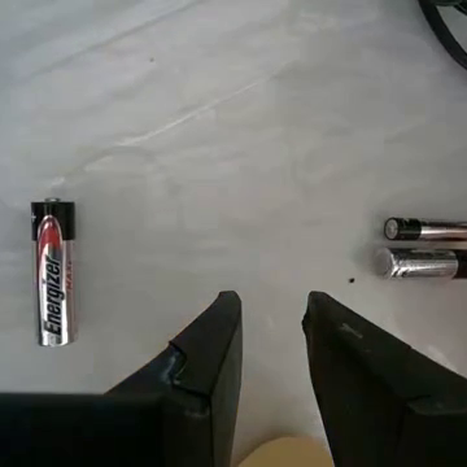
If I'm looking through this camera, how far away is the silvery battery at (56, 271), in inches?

5.8 in.

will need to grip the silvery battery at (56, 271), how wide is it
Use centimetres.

1.2 cm.

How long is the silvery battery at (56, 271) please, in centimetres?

5.2 cm.

